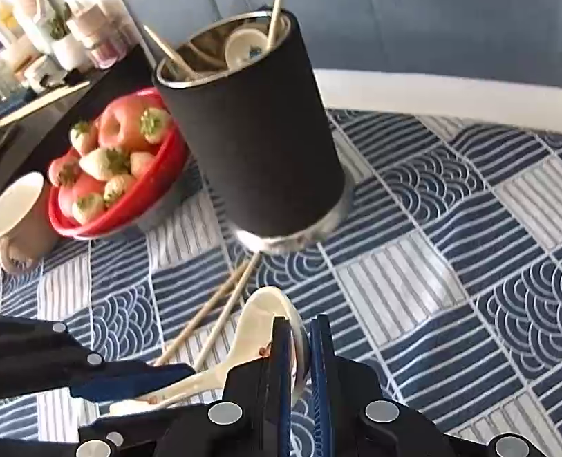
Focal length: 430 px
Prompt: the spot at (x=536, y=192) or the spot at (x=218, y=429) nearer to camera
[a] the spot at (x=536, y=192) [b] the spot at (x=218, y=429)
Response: b

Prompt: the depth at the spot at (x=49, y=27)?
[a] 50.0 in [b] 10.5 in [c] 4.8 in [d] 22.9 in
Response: d

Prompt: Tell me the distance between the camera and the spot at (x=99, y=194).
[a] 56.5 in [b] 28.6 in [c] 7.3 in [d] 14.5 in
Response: d

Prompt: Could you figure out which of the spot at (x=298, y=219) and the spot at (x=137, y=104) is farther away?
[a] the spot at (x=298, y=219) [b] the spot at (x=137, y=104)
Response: b

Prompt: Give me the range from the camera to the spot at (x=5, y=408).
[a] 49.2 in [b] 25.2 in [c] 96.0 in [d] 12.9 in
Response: d

